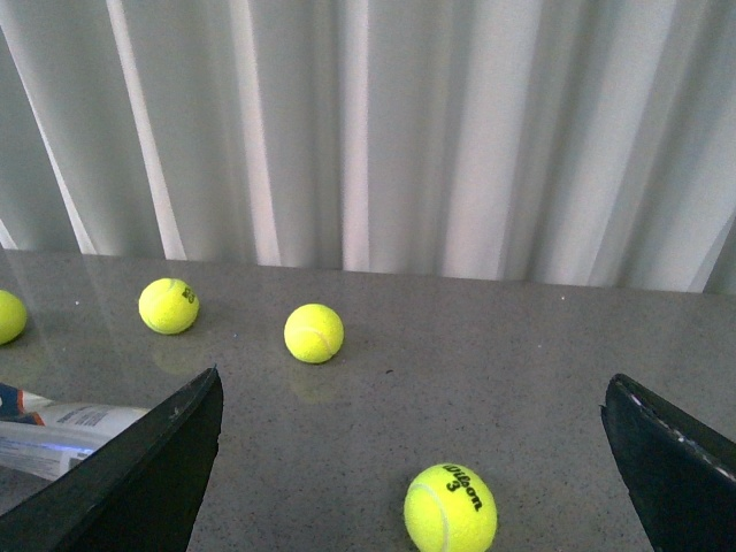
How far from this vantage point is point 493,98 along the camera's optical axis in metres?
0.59

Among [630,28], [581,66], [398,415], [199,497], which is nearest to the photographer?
[199,497]

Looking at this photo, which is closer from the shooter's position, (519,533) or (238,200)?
(519,533)

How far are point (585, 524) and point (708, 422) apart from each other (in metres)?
0.21

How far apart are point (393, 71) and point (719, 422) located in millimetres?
537

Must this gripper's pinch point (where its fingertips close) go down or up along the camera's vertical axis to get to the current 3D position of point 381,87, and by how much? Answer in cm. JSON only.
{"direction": "up", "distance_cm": 26.8}

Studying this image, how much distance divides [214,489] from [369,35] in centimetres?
51.1

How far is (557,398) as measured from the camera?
49.1cm

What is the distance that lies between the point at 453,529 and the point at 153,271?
0.59m

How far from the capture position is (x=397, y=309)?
0.63m

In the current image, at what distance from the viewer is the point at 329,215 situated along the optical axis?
712 mm

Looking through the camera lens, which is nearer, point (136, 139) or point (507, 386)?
point (507, 386)

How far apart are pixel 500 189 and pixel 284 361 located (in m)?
0.38

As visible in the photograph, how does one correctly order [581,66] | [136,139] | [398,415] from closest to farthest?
[398,415] → [581,66] → [136,139]

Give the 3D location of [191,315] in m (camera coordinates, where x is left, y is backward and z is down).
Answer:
(0.222, -0.572, 0.043)

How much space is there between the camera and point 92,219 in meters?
0.71

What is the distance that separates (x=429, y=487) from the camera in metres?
0.32

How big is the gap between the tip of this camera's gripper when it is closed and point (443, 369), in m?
0.44

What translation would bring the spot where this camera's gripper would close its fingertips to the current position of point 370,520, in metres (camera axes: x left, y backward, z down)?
(0.006, -0.266, 0.170)

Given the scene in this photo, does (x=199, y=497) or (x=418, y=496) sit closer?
(x=199, y=497)

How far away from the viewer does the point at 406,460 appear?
41.7cm

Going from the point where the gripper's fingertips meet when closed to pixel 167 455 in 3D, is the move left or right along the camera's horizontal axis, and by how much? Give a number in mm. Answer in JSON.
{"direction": "left", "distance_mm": 42}

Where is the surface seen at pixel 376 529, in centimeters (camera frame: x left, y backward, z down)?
(-0.6, -36.0, 19.6)

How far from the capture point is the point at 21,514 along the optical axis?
0.06 metres

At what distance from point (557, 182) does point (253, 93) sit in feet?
1.46

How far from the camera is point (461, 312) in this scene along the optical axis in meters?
0.63

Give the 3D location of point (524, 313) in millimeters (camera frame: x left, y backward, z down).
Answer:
(-216, -633, 44)
